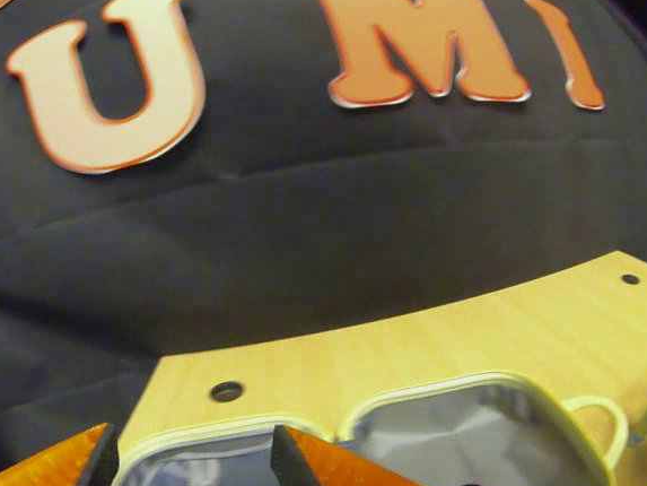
What's the z-distance of the spot at pixel 95,12 from the camera, in centimeters?
Answer:
About 36.7 centimeters.
How much is the distance from the spot at pixel 387,124 to the spot at pixel 63,219, in centimeters?
Answer:
About 53.1 centimeters.
What's the depth of the spot at pixel 63,219 in this frame, in centimeters?
Answer:
About 44.9 centimeters.
